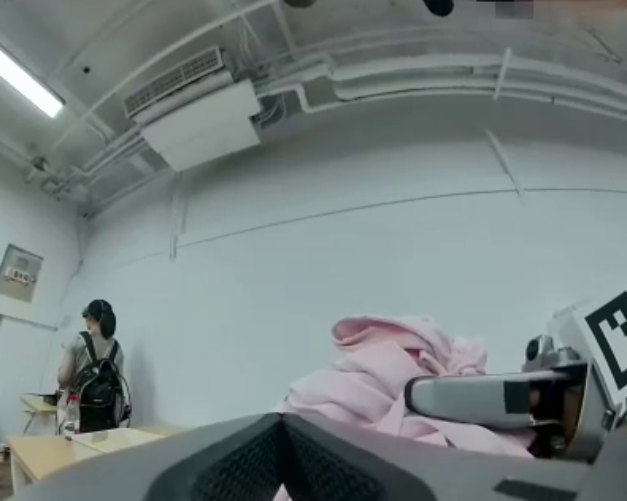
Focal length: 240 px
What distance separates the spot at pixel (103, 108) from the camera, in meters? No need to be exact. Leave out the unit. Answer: 1.68
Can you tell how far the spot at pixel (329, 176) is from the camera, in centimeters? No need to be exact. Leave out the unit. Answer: 187
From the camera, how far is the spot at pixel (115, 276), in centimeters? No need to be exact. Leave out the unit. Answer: 197
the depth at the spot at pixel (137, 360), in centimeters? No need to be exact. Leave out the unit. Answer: 149
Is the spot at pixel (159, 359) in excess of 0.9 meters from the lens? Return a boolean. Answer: true
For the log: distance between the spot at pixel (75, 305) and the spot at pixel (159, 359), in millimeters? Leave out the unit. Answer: 1712
